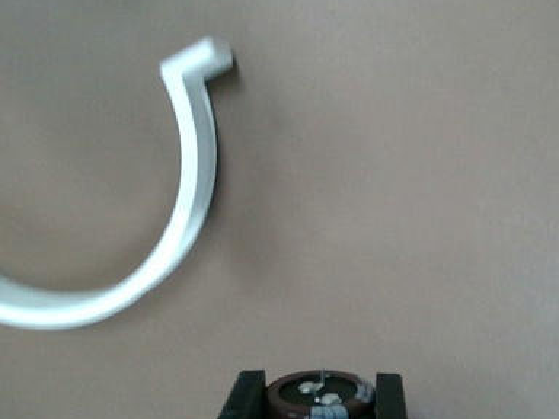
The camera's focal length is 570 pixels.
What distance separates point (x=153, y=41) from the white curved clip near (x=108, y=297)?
12.1 centimetres.
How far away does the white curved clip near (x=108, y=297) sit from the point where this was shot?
27.1 centimetres.
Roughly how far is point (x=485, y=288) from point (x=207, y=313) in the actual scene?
13.6 centimetres.
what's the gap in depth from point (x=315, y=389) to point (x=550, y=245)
9.8 centimetres.
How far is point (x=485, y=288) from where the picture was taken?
25.5 centimetres.
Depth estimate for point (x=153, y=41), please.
27.4 centimetres.
